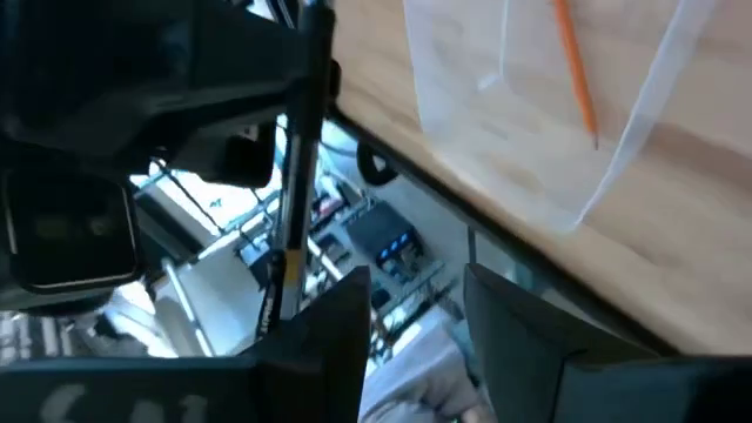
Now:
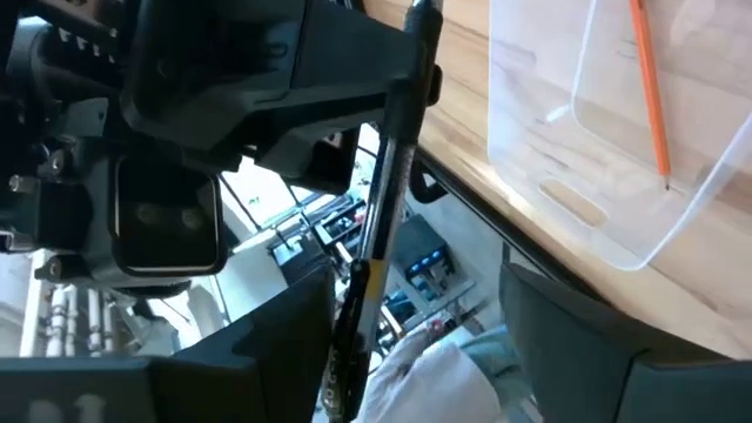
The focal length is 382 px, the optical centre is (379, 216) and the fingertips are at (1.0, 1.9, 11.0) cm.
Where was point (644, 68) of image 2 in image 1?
[562, 27]
